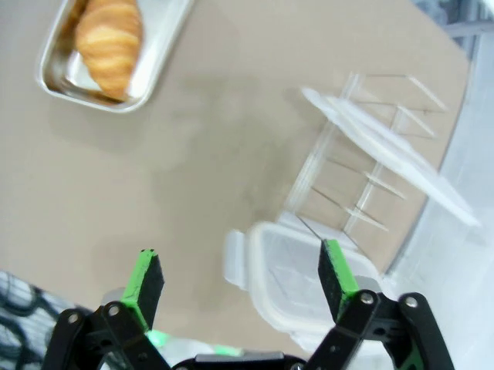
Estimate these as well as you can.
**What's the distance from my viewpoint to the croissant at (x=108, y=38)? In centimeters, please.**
21.7cm

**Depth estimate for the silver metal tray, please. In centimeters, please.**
24.8cm

